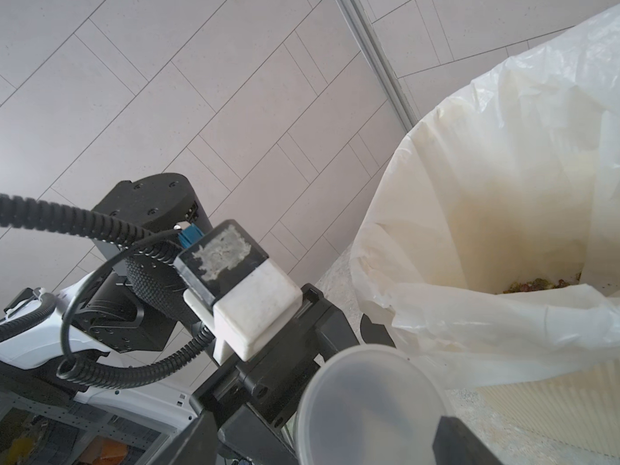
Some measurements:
claw tip to the bin seen at (603, 415) distance:
25.6 centimetres
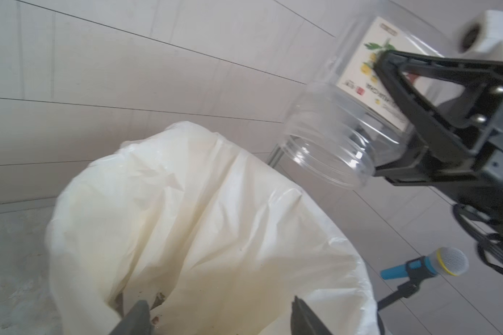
claw tip to the white paper label seen at (360, 69) distance:
20.2 centimetres
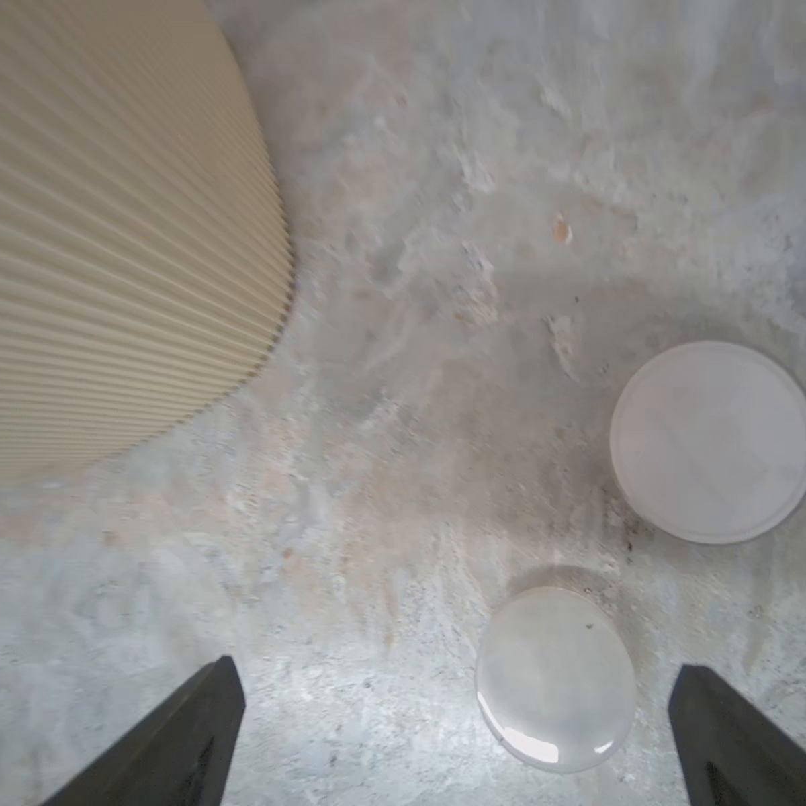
claw tip to the cream ribbed bin seen at (37, 244) distance:
13.5 centimetres
